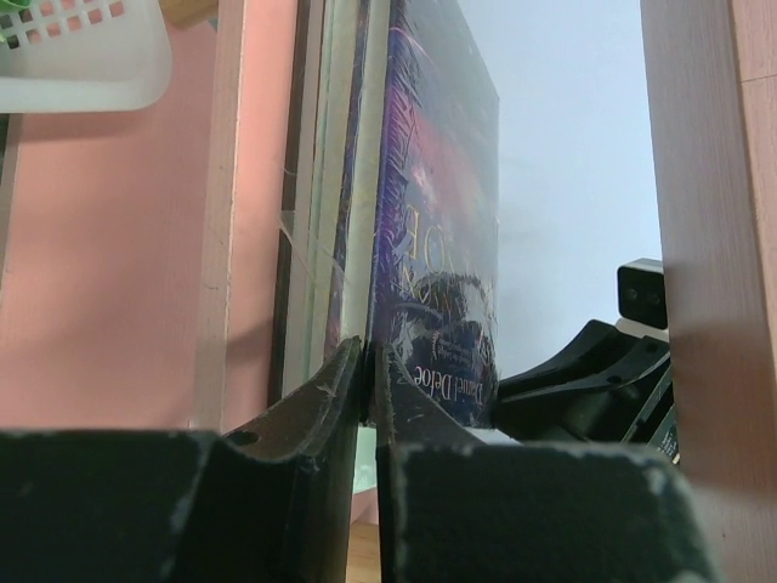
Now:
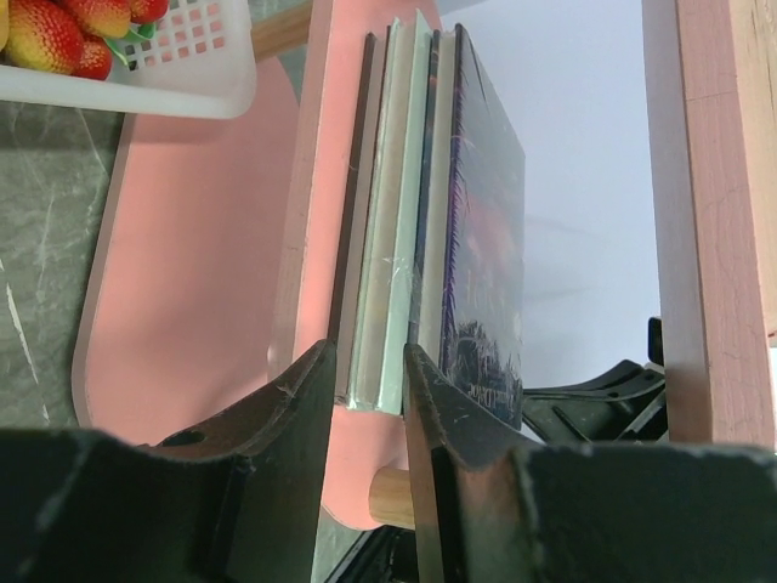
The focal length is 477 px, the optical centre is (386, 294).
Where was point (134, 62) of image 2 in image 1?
[13, 38]
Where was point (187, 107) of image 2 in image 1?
[74, 98]
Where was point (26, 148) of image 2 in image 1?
out of view
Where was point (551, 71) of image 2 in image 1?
[527, 24]
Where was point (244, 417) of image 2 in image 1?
on the gripper
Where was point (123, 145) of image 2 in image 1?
[10, 145]
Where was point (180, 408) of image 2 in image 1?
hidden
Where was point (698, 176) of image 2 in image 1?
[762, 192]
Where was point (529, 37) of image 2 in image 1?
out of view
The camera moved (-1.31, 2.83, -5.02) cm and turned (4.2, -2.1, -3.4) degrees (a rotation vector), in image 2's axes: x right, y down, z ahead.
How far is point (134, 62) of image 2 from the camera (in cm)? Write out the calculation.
Match in image 1: (13, 38)
Lens distortion: small
With the camera's turn undone = (13, 38) rotated by (-4.2, 2.1, 3.4) degrees = (67, 68)
Shift in x = 67 - 134 = -67 px
Pixels from centre = 67 - 386 = -319 px
Depth = (focal length · move right - pixels from centre · move ahead) / shift = (477 · (-1.31) - (-319) · (-5.02)) / (-67) = (-624.87 - 1601.38) / (-67) = -2226.25 / (-67) = 33.2 cm
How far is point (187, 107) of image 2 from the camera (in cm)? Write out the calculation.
Match in image 1: (74, 98)
Lens distortion: small
With the camera's turn undone = (74, 98) rotated by (-4.2, 2.1, 3.4) degrees = (117, 125)
Shift in x = 117 - 187 = -70 px
Pixels from centre = 117 - 386 = -269 px
Depth = (focal length · move right - pixels from centre · move ahead) / shift = (477 · (-1.31) - (-269) · (-5.02)) / (-70) = (-624.87 - 1350.38) / (-70) = -1975.25 / (-70) = 28.2 cm
